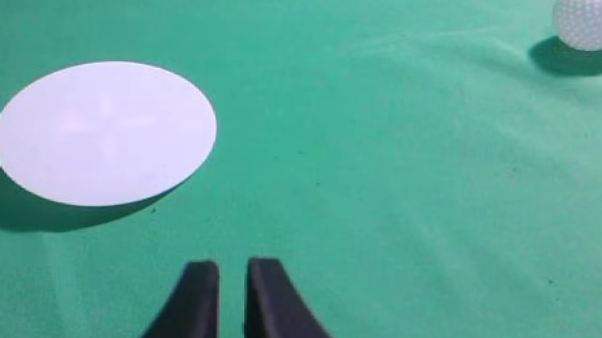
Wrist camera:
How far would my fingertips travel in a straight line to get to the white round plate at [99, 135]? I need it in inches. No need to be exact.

About 9 in straight-line.

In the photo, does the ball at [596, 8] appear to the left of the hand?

no

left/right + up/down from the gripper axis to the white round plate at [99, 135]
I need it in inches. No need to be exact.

Shift 3 in to the left and 2 in down.

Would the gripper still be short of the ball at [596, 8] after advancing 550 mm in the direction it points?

no

